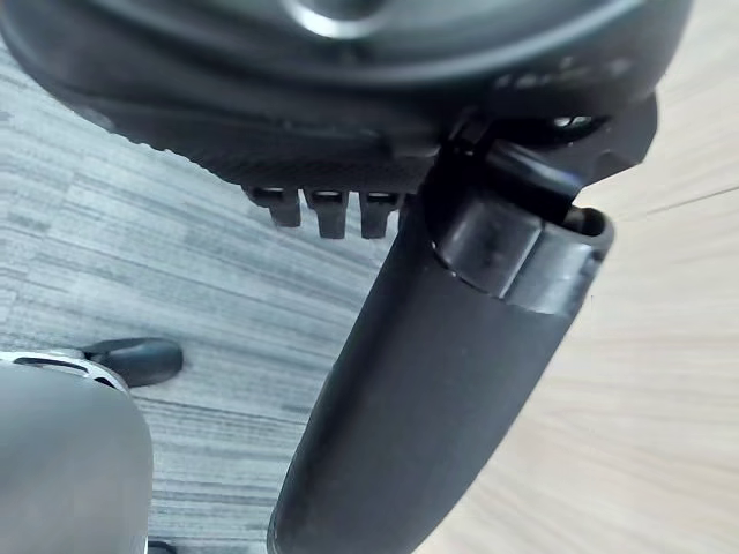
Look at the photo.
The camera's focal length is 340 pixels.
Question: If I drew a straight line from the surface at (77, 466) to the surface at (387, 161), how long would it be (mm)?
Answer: Somewhere around 195 mm.

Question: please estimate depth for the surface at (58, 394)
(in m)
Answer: 0.176 m, roughly.

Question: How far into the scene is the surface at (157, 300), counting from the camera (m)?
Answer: Roughly 0.523 m.

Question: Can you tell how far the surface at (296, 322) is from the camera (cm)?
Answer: About 61.8 cm.

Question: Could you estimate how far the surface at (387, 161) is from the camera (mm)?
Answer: Approximately 61 mm.

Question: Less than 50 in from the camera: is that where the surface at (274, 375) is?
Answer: yes

